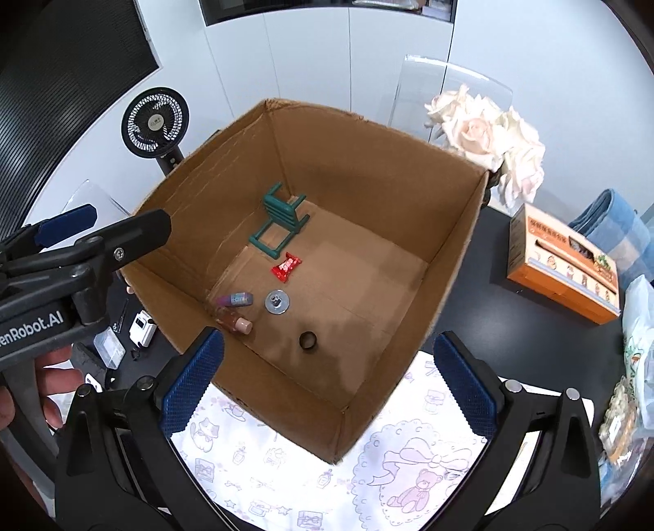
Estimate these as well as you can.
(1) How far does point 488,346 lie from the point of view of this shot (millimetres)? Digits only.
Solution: 345
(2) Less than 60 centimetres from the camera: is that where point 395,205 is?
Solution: Yep.
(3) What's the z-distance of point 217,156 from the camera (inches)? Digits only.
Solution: 10.6
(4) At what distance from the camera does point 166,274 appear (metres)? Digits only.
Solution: 0.291
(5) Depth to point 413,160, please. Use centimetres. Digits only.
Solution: 24.9
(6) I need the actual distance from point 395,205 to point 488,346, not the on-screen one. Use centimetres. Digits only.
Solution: 27.7
